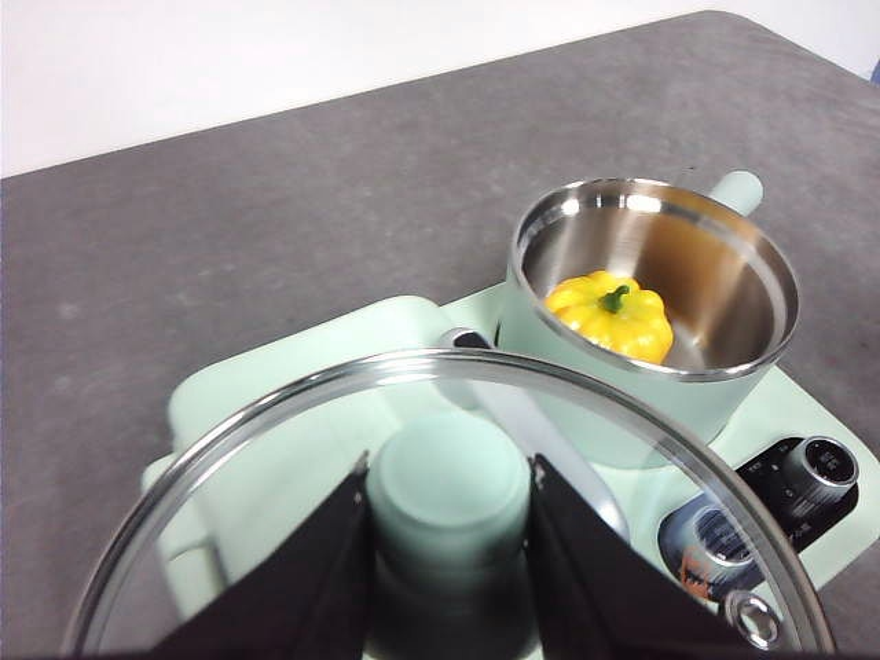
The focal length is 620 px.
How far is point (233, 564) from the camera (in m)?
0.17
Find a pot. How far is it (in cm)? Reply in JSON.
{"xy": [589, 384], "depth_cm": 17.1}
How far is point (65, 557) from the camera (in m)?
0.36
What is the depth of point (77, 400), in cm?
42.6
